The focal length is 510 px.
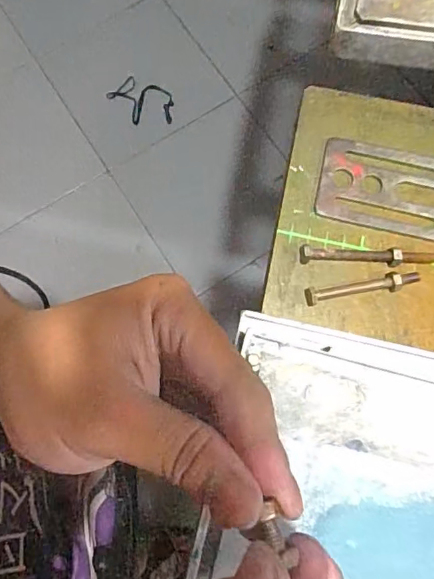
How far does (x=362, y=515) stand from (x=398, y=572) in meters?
0.025

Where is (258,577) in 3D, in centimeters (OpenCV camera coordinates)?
(0.9, 7.1, 13.2)

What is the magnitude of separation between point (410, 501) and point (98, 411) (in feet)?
0.543

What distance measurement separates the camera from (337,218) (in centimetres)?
30.3

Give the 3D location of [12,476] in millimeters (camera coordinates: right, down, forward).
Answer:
(-90, 81, 216)

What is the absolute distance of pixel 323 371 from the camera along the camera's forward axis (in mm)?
231

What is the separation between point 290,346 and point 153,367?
0.089 metres

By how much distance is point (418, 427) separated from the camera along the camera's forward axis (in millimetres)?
226

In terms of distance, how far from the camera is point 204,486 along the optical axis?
14.8 cm

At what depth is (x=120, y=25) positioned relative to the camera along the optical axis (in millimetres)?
1409

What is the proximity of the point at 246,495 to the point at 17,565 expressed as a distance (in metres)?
0.126

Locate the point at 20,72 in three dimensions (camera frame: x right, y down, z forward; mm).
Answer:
(-569, -625, 1371)

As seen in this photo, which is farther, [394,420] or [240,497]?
[394,420]

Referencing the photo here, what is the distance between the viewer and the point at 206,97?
4.667 ft

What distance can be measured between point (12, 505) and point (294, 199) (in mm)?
217

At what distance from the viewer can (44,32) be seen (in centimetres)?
146.5

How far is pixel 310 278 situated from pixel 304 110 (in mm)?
108

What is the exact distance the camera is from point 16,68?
1.357 metres

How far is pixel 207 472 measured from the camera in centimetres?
14.8
